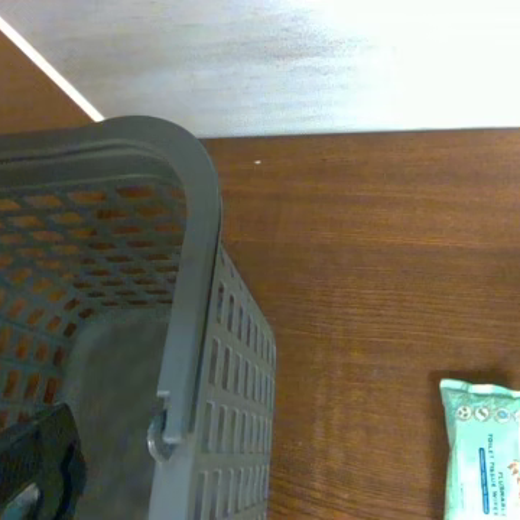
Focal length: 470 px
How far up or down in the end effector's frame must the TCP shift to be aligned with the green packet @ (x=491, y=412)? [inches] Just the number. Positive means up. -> -8.6
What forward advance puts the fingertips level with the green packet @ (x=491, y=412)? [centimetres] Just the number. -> 22.9
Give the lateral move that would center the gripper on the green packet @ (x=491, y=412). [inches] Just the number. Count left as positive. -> -6.0
